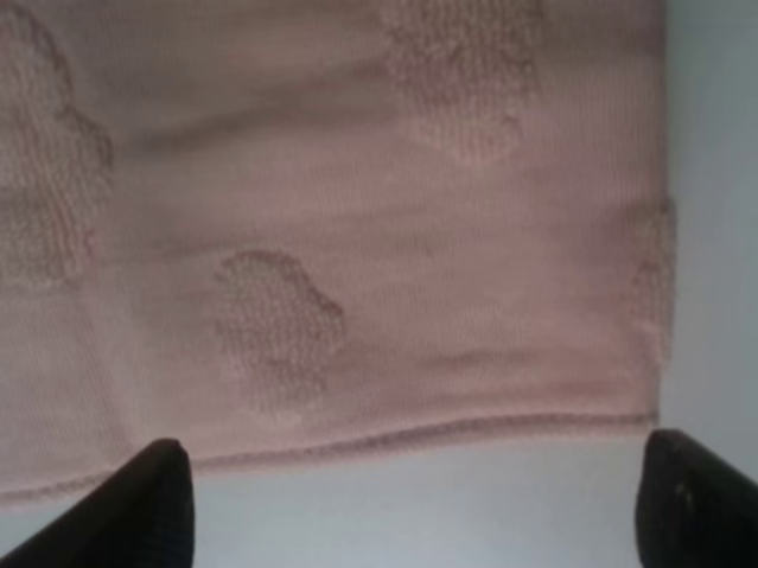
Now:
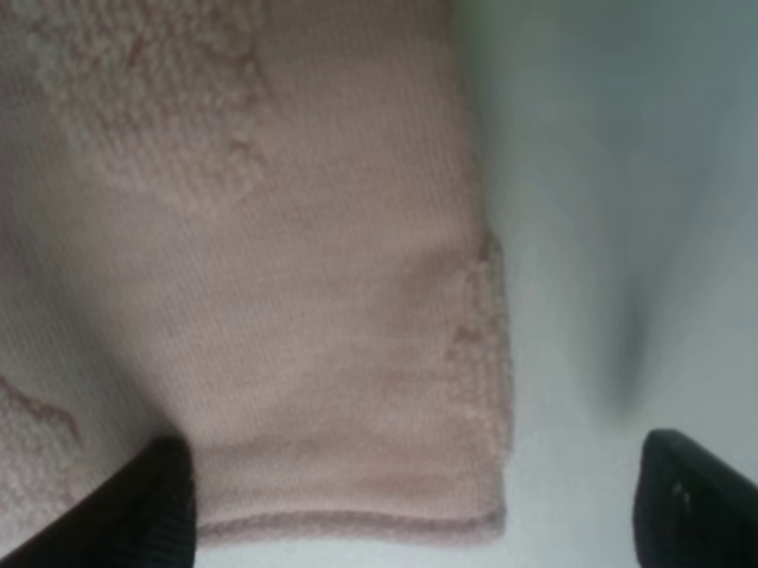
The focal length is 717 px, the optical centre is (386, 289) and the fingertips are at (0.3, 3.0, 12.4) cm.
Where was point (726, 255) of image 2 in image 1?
out of view
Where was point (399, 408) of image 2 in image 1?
[593, 324]
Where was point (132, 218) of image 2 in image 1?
[424, 166]
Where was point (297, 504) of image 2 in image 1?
[496, 407]
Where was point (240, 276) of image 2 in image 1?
[485, 217]
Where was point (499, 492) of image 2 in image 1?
[658, 395]
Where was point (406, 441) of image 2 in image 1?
[596, 351]
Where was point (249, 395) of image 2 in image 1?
[473, 314]
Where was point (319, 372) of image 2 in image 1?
[529, 297]
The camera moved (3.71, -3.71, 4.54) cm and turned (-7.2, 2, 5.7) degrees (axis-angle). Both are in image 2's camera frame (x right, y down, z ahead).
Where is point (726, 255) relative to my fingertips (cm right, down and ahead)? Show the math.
In image 1: out of view, so can't triangulate
Depth by eye: about 11.8 cm
Right of the camera = (x - centre x) * depth / focal length = (726 - 386) * 11.8 / 717 = 5.6 cm
Down from the camera = (y - centre y) * depth / focal length = (255 - 289) * 11.8 / 717 = -0.6 cm
From the fingertips = (right, down, depth) - fingertips = (5.6, -0.6, 11.8) - (0.3, 3.0, 12.4) = (5.3, -3.6, -0.6) cm
Is that point where the fingertips would close? no
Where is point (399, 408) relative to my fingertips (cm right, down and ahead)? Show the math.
In image 1: (593, 324)
Lens distortion: small
Without the rotation = (593, 324) rotated by (7.2, -2, -5.7) degrees = (565, 215)
Shift in y = 215 - 408 = -193 px
Pixels from centre = 215 - 289 = -74 px
Depth = (focal length * move down - pixels from centre * move ahead) / shift = (717 * (-3.71) - (-74) * 4.54) / (-193) = (-2660.07 - (-335.96)) / (-193) = -2324.11 / (-193) = 12.0 cm
Right of the camera = (x - centre x) * depth / focal length = (399 - 386) * 12.0 / 717 = 0.2 cm
Down from the camera = (y - centre y) * depth / focal length = (408 - 289) * 12.0 / 717 = 2.0 cm
From the fingertips = (right, down, depth) - fingertips = (0.2, 2.0, 12.0) - (0.3, 3.0, 12.4) = (-0.1, -1.0, -0.4) cm
Is that point where the fingertips would close? maybe
